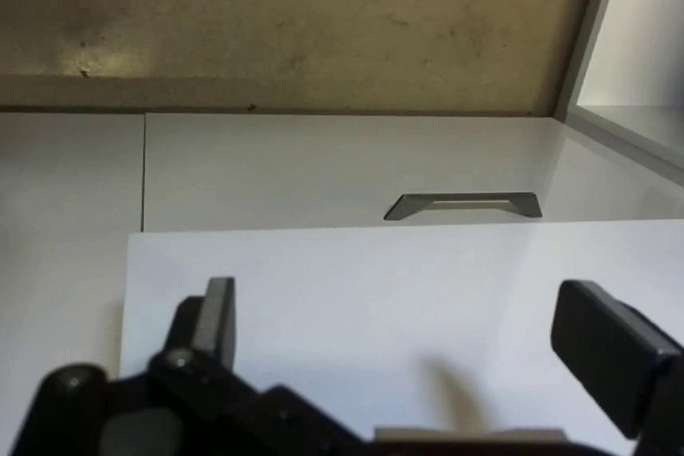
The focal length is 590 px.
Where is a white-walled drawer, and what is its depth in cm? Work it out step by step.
Pixel: (246, 173)
Edge pixels: (146, 172), (653, 172)
Size in the image = 653 − 146 = 507 px
Actual size ≈ 65.5 cm
Distance from the camera = focal length × actual size ÷ size in the image = 590 × 65.5 ÷ 507 = 76.2 cm
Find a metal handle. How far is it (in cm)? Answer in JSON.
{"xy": [414, 202], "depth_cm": 62.0}
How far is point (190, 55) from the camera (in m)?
0.959
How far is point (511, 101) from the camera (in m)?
1.082
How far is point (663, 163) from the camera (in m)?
0.787
